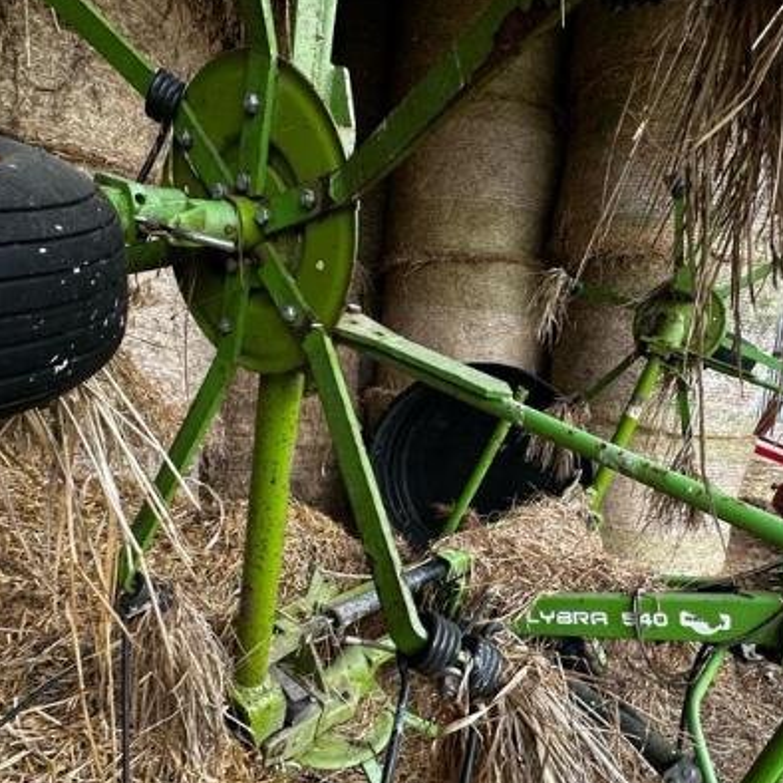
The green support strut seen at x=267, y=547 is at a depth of 136 centimetres.
